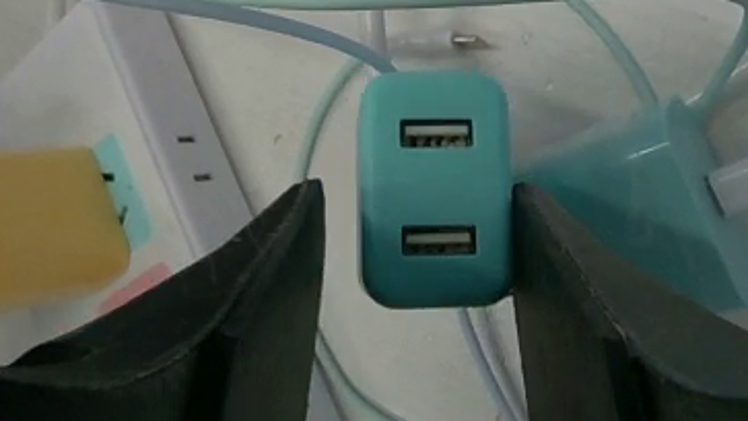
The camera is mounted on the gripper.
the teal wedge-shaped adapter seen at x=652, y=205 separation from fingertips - 4.5 centimetres
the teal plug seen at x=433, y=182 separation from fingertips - 1.7 centimetres
